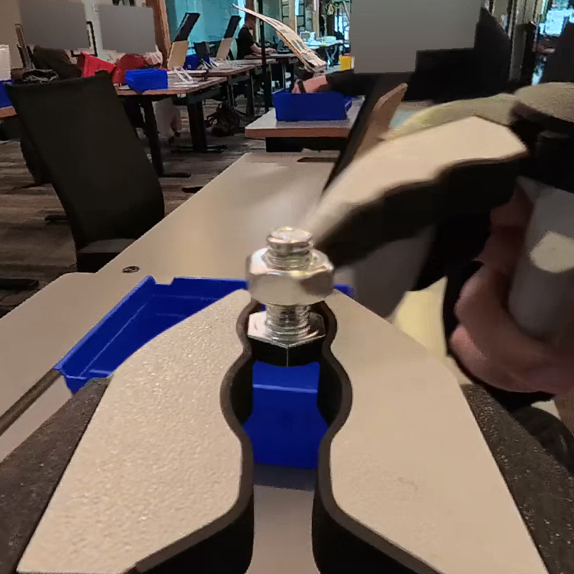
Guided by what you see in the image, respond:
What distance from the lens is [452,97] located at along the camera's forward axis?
5.569 feet

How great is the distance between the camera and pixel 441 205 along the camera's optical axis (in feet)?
0.457

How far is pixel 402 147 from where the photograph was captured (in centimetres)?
14.6

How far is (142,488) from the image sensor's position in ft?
0.236

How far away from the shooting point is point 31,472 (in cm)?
7.4

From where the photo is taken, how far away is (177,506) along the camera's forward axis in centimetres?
6.9

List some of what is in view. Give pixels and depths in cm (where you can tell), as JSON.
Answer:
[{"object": "silver nut", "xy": [288, 279], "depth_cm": 10.1}, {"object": "silver bolt", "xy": [285, 330], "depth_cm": 10.8}, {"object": "blue bin", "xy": [141, 326]}]

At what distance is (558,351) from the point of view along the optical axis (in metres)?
0.183

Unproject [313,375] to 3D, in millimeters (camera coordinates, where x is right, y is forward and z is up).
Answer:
(31, 606, -109)

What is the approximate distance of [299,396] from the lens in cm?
42.5
